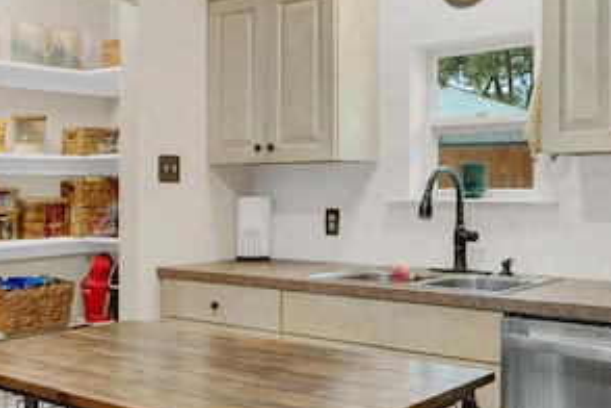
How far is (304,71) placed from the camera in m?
3.54

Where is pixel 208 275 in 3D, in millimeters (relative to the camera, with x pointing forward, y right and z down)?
(3451, -413, 309)

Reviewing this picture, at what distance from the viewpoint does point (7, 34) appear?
456 centimetres

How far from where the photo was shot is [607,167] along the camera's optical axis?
294cm

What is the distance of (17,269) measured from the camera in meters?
4.63

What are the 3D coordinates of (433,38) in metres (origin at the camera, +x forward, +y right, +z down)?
(3.48, 0.57, -0.73)

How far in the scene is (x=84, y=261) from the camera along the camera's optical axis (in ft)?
16.2

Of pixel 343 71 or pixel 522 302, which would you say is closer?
pixel 522 302

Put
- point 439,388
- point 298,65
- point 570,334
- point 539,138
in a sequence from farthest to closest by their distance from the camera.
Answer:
point 298,65 → point 539,138 → point 570,334 → point 439,388

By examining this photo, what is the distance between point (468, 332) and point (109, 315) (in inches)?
101

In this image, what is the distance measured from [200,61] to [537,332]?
221cm

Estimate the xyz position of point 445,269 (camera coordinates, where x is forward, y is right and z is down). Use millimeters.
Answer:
(3353, 598, 278)

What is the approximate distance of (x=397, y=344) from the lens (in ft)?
9.21

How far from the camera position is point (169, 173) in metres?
3.76

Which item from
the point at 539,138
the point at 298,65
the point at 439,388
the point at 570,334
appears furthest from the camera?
the point at 298,65

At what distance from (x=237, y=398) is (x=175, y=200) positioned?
2338mm

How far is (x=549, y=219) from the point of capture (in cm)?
310

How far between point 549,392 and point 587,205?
0.90m

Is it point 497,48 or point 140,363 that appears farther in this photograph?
point 497,48

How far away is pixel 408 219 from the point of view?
3566 mm

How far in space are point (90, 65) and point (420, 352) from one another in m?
3.18

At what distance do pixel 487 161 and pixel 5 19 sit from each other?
2.86 meters

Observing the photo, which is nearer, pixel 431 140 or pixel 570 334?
pixel 570 334
